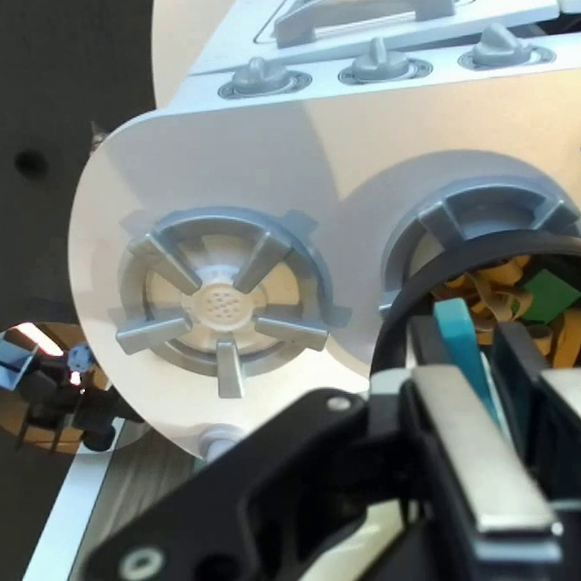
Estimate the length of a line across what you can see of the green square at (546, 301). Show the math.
Physical size ≈ 3.0 cm
Edge pixels: (528, 279), (558, 316)
Size in the image = √((558 − 528)² + (316 − 279)²) = 48 px
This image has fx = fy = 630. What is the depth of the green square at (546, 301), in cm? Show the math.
Depth = focal length × physical size / size in the image = 630 × 3.0 / 48 = 39.4 cm
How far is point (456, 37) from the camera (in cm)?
42.0
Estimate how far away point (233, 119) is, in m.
0.353
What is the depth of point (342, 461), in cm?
11.0
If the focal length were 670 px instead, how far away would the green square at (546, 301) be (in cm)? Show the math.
Depth = focal length × physical size / size in the image = 670 × 3.0 / 48 = 41.9 cm
